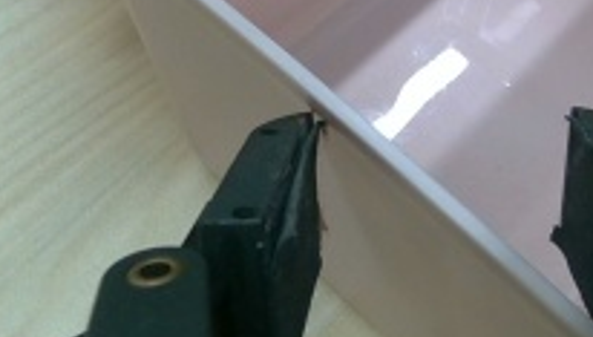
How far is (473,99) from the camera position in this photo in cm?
23.7

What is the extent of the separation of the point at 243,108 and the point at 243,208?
0.065m

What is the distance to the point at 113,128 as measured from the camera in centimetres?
24.0

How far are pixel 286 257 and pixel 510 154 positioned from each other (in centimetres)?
17.2

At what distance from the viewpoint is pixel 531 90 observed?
9.37 inches

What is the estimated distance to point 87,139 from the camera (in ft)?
0.781

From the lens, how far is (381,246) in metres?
0.123

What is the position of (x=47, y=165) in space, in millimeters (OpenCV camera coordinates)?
(-86, -2, 234)

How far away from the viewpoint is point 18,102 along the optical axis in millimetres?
245

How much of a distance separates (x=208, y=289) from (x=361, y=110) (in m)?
0.176

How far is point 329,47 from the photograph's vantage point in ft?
0.814

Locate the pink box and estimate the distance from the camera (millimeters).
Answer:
(476,59), 245 millimeters

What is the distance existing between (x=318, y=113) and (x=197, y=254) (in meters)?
0.033

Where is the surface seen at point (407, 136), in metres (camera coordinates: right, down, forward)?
(0.042, -0.012, 0.231)

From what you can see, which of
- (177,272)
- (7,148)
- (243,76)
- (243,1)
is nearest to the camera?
(177,272)

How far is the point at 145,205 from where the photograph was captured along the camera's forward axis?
22.7 centimetres

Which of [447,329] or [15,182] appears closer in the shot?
[447,329]

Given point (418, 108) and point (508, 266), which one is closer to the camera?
point (508, 266)
